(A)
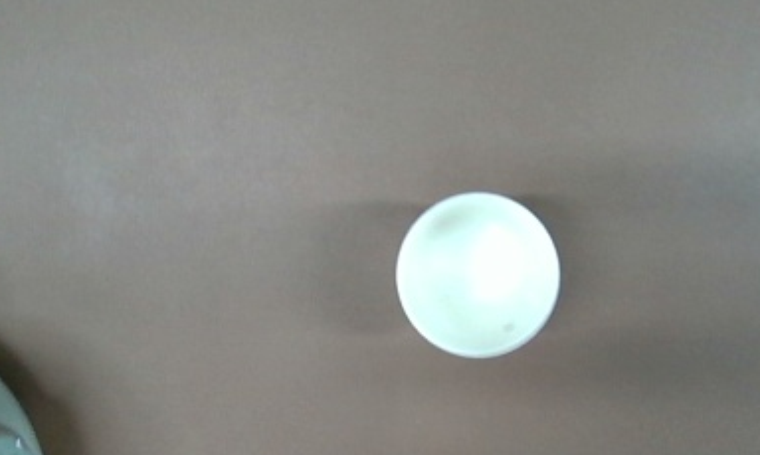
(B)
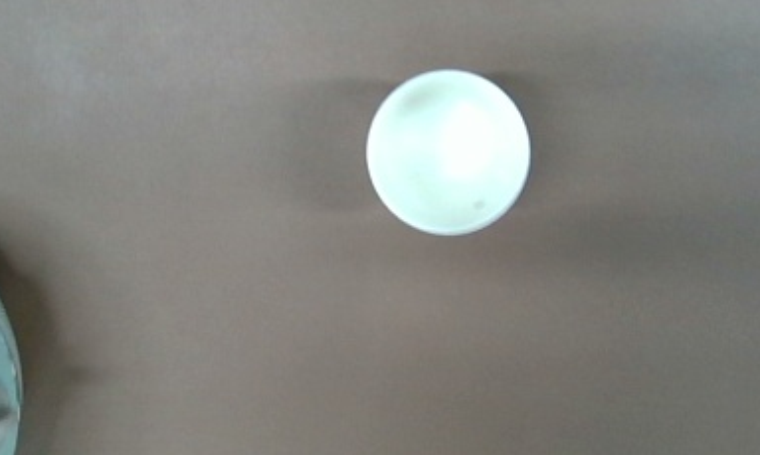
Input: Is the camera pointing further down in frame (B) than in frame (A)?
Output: yes
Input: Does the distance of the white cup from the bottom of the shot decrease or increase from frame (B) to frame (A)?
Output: decrease
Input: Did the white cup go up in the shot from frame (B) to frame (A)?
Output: no
